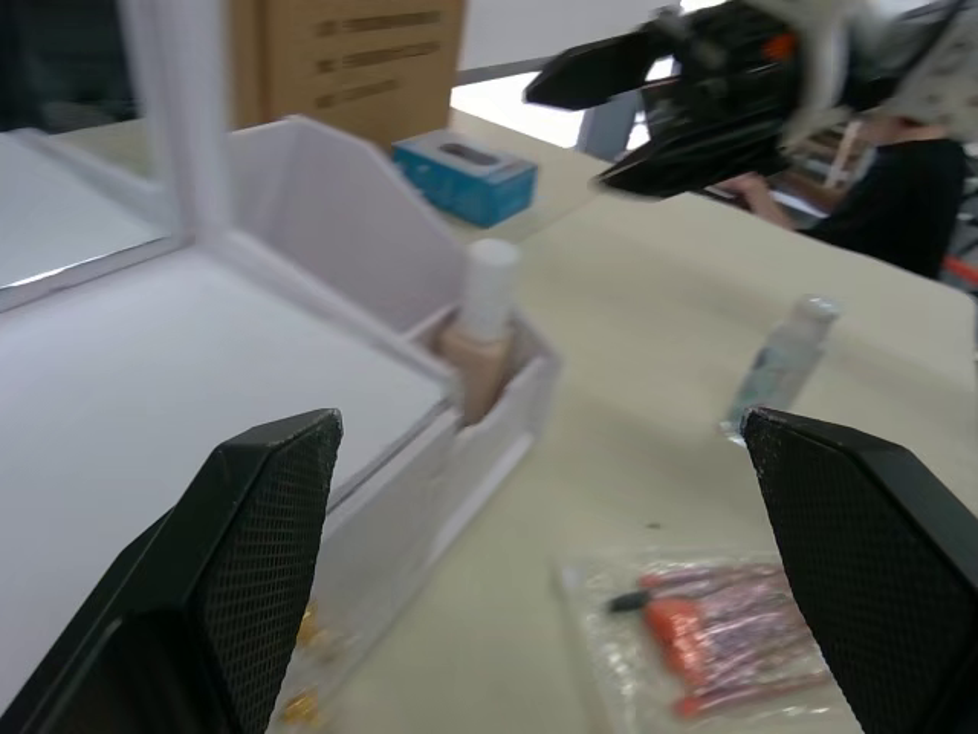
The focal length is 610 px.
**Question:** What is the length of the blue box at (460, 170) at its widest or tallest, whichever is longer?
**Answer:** I make the blue box at (460, 170) about 143mm.

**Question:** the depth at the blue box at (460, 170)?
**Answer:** About 545mm from the camera.

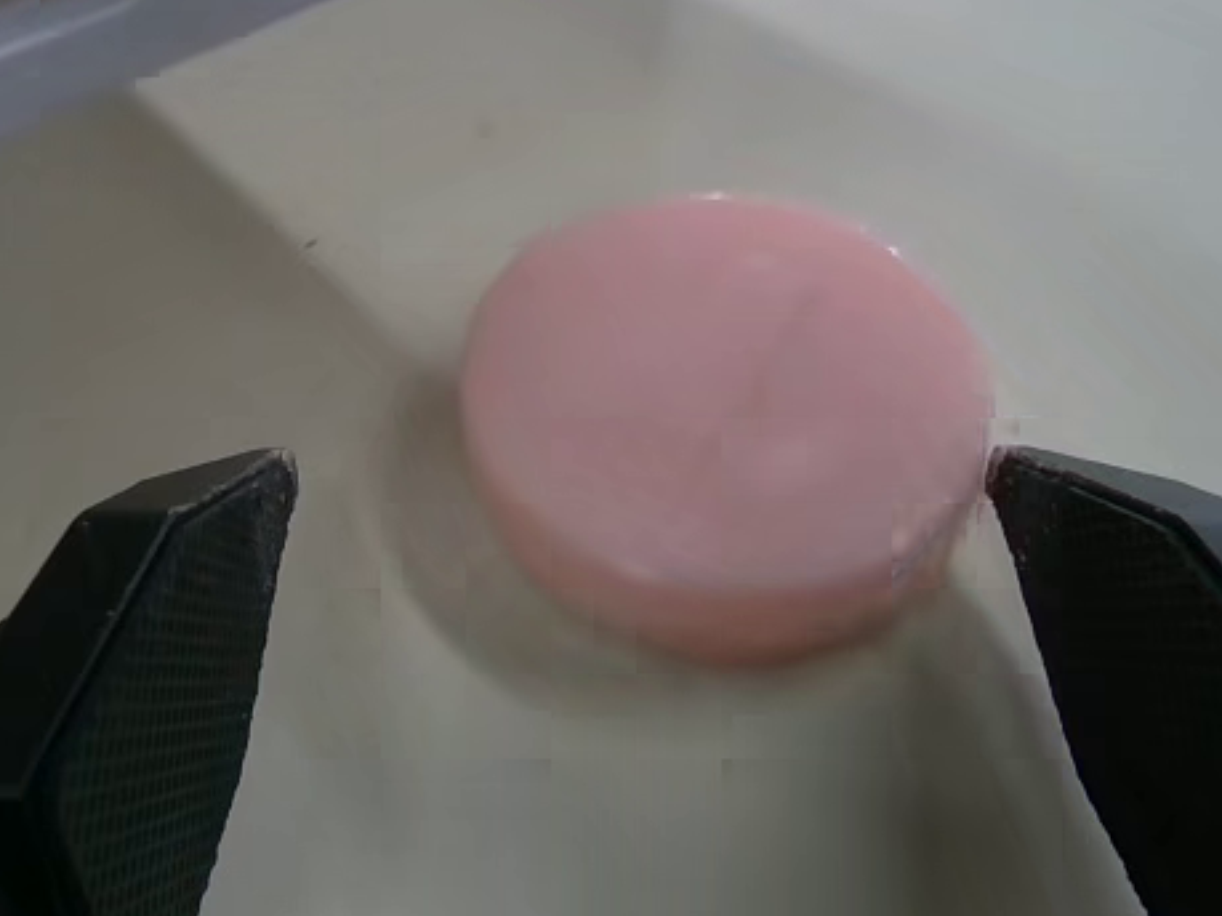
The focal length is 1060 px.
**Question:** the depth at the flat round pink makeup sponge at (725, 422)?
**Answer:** About 99mm from the camera.

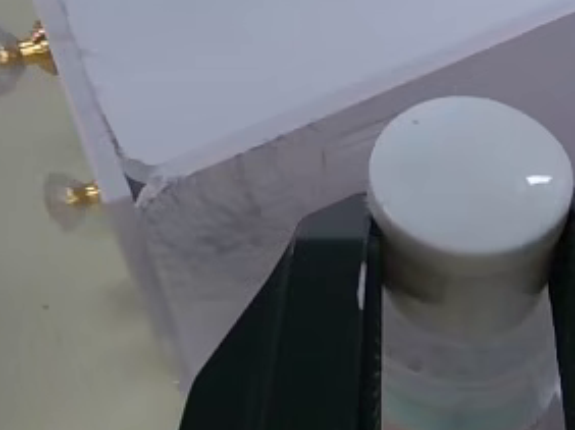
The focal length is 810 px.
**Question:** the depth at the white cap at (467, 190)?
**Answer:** About 92mm from the camera.

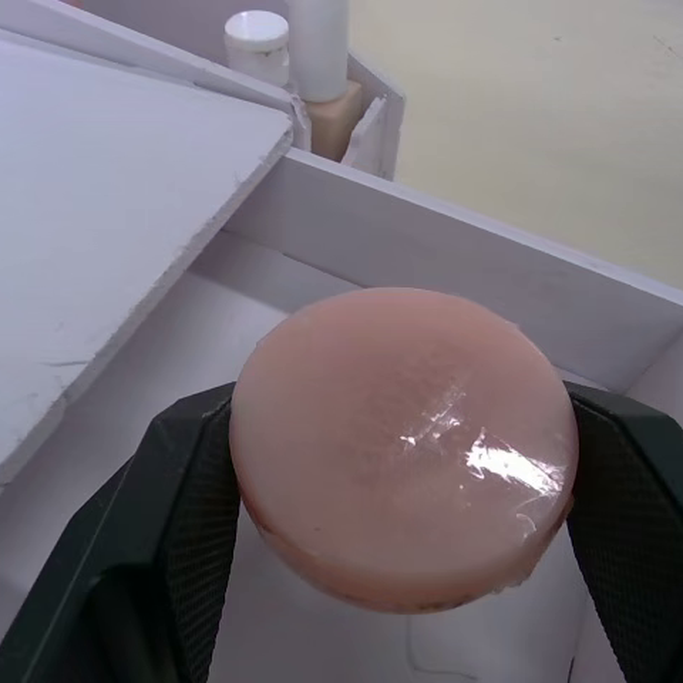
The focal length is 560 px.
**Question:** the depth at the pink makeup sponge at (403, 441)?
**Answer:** About 83mm from the camera.

